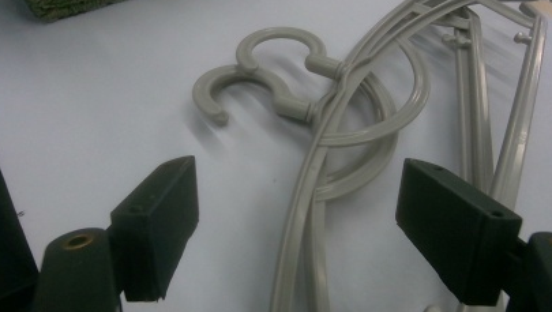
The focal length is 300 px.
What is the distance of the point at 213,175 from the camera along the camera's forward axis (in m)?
0.18

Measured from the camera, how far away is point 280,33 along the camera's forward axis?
0.25 metres

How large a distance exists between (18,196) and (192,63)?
14.6 cm

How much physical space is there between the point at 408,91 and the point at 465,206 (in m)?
0.19

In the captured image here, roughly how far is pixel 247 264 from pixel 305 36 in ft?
0.62

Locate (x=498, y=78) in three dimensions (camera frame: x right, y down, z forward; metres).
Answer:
(0.192, -0.067, 0.257)

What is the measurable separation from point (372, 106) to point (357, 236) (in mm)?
102

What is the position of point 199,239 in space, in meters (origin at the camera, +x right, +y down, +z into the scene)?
(-0.041, 0.045, 0.160)

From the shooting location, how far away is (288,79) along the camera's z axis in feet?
0.77

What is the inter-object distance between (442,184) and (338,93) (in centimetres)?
11.9

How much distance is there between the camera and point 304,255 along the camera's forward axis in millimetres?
156

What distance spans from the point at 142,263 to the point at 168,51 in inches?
8.57

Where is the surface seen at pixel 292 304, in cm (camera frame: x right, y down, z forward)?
(0.8, 7.3, 14.6)

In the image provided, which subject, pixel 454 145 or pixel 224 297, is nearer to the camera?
pixel 224 297

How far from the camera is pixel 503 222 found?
67mm

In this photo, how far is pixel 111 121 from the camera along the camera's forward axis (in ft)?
0.65

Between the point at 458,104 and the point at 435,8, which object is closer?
the point at 458,104

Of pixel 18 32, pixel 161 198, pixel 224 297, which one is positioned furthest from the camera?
pixel 18 32

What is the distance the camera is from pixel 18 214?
16.0 cm

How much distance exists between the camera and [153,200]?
0.227ft

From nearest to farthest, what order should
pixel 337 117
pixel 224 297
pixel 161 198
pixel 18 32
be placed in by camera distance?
1. pixel 161 198
2. pixel 224 297
3. pixel 337 117
4. pixel 18 32

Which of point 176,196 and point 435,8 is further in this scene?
point 435,8

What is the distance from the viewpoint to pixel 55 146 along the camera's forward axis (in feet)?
0.61
